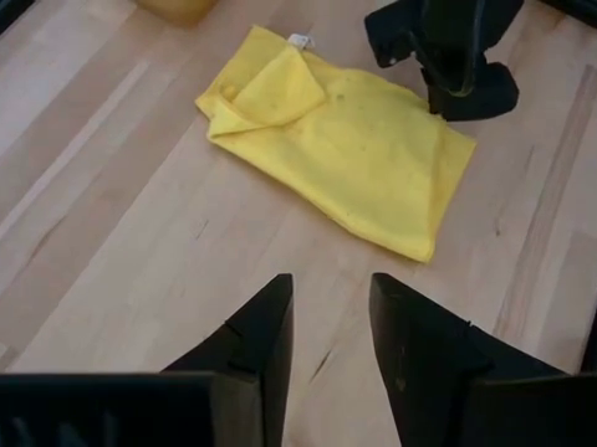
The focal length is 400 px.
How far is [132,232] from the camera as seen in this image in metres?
0.390

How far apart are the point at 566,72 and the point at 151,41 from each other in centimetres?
51.5

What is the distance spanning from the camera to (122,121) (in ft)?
1.400

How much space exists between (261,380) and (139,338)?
341mm

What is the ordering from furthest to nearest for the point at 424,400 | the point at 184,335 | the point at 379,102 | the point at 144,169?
1. the point at 379,102
2. the point at 144,169
3. the point at 184,335
4. the point at 424,400

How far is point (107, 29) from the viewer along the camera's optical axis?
460 mm

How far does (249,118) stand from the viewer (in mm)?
432

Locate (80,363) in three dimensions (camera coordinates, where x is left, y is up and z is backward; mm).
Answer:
(193, -124, -349)

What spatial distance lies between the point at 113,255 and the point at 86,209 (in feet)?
0.184

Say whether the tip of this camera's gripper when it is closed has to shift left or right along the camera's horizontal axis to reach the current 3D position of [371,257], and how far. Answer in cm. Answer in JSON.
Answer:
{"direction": "right", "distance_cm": 6.6}

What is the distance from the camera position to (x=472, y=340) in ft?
0.224

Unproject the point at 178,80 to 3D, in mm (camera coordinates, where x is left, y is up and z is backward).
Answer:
(135, 161, -450)

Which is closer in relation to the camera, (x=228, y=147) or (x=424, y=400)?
(x=424, y=400)

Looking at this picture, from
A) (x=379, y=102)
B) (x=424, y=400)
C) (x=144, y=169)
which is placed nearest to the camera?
(x=424, y=400)

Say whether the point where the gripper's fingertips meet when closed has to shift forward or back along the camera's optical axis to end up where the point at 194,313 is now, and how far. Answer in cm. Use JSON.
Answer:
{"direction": "forward", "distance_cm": 26.4}

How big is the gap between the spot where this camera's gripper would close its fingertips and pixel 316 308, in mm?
286

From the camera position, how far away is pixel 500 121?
0.482m

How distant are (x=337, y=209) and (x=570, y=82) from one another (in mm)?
359

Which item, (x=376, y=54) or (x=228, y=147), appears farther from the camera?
(x=228, y=147)

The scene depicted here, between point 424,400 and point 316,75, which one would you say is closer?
point 424,400

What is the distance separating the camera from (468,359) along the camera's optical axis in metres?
0.062

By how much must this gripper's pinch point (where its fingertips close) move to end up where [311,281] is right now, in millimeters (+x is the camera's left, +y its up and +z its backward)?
(-5, -37, -287)

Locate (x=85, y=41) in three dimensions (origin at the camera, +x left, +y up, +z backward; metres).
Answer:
(0.243, 0.207, -0.452)

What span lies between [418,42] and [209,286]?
293 millimetres

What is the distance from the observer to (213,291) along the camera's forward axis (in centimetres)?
38.2

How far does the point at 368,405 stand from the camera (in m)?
0.367

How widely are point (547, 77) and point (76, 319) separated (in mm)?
603
